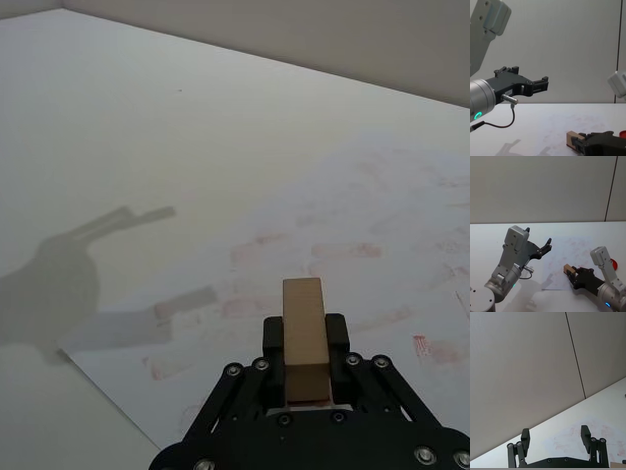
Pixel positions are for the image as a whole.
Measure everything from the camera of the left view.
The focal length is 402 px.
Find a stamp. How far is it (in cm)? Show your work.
Pixel: (304, 332)
Edge pixels: (303, 278), (309, 404)
Span in the image = √((309 − 303)² + (404 − 278)²) = 126 px
Actual span ≈ 5.3 cm
Distance from the camera = focal length × actual span / span in the image = 402 × 5.3 / 126 = 16.9 cm
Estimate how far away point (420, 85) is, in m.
0.424
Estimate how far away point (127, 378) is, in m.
0.185
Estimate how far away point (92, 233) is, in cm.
26.3
